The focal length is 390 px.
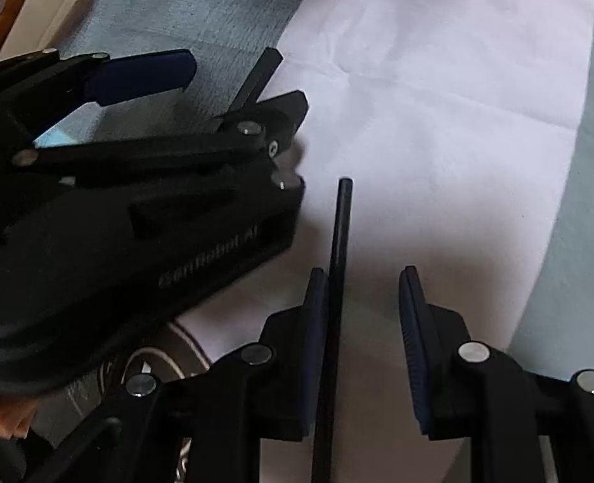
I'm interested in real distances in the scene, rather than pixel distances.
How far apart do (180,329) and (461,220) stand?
0.116 meters

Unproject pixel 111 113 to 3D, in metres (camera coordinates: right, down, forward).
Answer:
(-0.103, -0.064, 0.186)

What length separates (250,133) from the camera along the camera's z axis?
10.5cm

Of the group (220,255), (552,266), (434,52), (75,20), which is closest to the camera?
(220,255)

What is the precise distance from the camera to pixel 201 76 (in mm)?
168

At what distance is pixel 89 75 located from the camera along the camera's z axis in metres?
0.126

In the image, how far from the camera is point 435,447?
4.51 inches

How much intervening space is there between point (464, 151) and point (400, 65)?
4.3 centimetres

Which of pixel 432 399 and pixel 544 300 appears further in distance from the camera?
pixel 544 300

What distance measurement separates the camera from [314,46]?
15.0 centimetres

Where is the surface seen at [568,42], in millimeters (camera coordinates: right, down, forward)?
(102, -74, 108)

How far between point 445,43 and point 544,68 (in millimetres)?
40

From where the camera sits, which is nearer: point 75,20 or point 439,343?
point 439,343

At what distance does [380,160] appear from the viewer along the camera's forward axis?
0.134 m

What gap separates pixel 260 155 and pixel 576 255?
105 millimetres

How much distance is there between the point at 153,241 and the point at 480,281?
0.323ft

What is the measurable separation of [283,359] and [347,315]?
0.049 metres

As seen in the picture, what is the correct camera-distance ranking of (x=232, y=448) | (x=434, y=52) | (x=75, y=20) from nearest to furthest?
(x=232, y=448) → (x=434, y=52) → (x=75, y=20)

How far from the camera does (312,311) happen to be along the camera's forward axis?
0.102m

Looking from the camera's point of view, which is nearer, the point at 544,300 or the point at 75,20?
the point at 544,300

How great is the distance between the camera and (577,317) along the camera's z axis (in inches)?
4.05

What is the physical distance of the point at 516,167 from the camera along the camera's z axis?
115 mm

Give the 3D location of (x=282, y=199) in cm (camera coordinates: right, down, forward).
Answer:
(-0.3, -0.9, 8.8)
